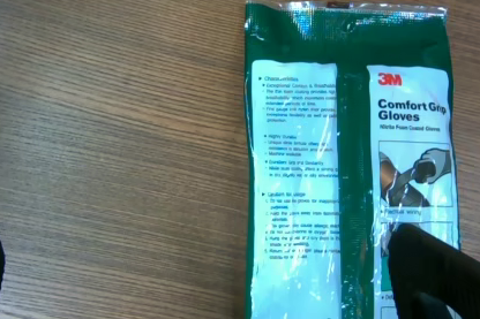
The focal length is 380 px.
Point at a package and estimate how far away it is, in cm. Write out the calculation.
Pixel: (350, 85)
Endpoints: (251, 161), (454, 159)
Apparent size = sqrt((454 - 251)^2 + (161 - 159)^2) = 203 px
Physical size: about 12.7 cm
Distance = focal length * physical size / apparent size = 380 * 12.7 / 203 = 23.8 cm
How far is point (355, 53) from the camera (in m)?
0.238
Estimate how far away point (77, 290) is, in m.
0.219
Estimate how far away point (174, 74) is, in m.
0.238
